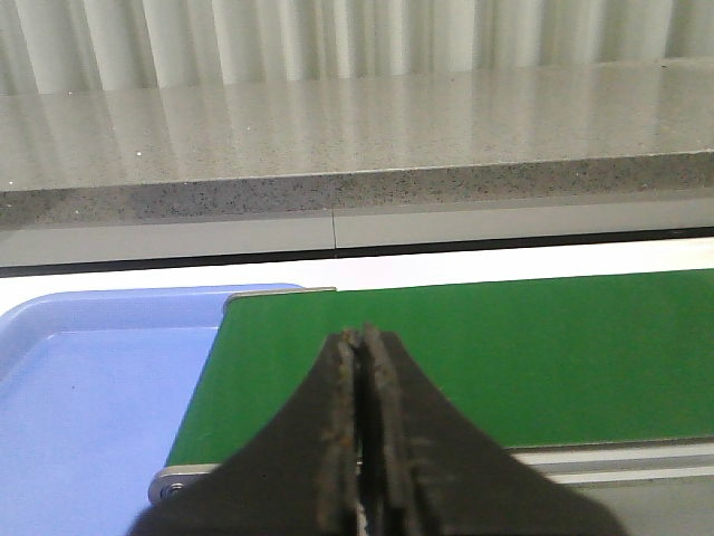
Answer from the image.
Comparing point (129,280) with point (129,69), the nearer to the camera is point (129,280).
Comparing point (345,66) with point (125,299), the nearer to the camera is point (125,299).
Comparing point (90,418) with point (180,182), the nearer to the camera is point (90,418).
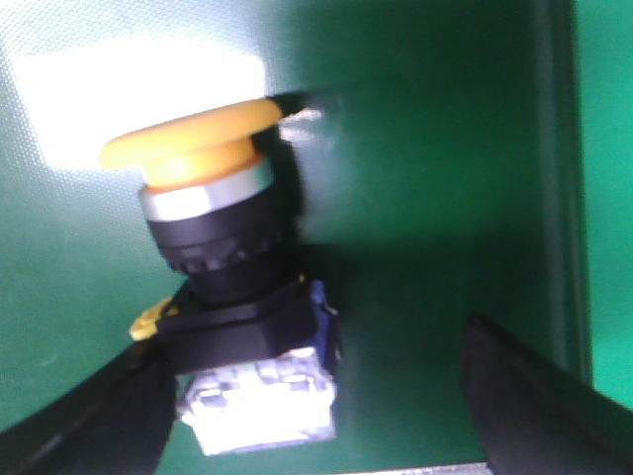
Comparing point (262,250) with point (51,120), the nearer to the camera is point (262,250).
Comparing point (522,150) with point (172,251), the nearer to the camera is point (172,251).
